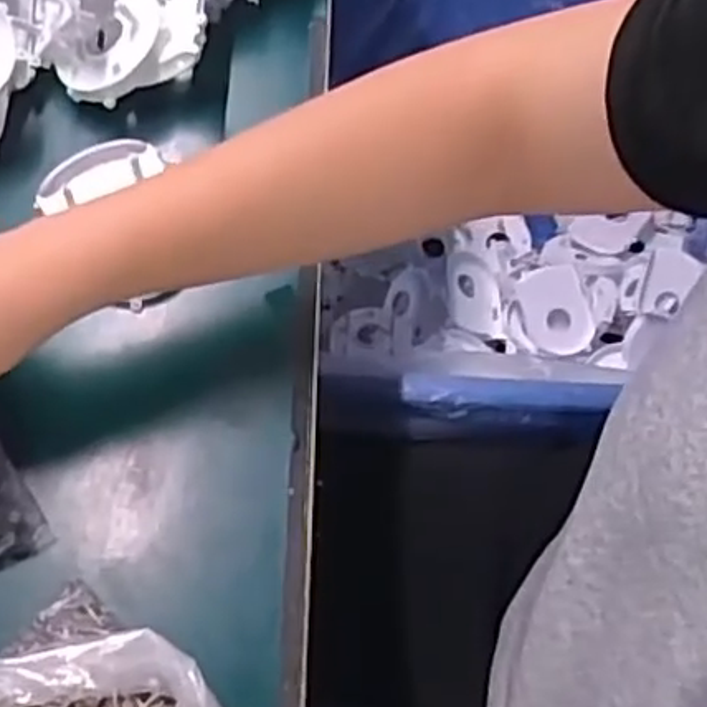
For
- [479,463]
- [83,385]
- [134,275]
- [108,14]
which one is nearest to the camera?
[134,275]

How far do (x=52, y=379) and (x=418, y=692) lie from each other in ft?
0.980

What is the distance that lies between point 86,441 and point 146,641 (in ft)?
0.415

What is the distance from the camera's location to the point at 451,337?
0.832m

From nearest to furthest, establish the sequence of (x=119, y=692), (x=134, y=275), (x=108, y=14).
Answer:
(x=119, y=692), (x=134, y=275), (x=108, y=14)

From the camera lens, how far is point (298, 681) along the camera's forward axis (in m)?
0.395

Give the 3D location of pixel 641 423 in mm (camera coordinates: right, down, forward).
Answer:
(94, 23, 326)

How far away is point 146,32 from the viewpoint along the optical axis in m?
0.498

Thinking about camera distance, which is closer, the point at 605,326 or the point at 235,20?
the point at 235,20

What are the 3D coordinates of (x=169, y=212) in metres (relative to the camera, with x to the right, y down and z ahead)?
(-0.076, -0.058, 0.397)

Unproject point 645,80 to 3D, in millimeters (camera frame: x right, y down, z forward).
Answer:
(95, -89, 329)

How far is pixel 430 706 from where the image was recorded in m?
0.593

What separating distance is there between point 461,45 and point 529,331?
51.1 cm

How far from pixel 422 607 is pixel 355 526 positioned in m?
0.064

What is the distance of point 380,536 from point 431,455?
0.063 m

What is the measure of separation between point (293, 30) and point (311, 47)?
0.049ft

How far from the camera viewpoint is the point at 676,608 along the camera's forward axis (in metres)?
0.315

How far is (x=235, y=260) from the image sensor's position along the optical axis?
1.352 feet

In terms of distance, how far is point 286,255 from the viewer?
417 mm

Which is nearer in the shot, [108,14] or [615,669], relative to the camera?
[615,669]

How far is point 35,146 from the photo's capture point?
0.521m

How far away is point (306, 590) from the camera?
0.414 meters

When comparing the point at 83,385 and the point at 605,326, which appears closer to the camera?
the point at 83,385
